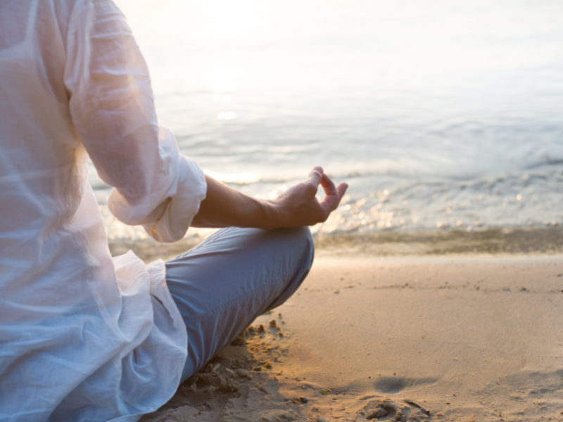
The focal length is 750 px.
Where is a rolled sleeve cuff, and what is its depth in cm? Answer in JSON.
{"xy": [181, 204], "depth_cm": 144.0}
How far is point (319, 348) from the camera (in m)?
1.95
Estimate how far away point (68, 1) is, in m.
1.24
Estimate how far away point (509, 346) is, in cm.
186.3
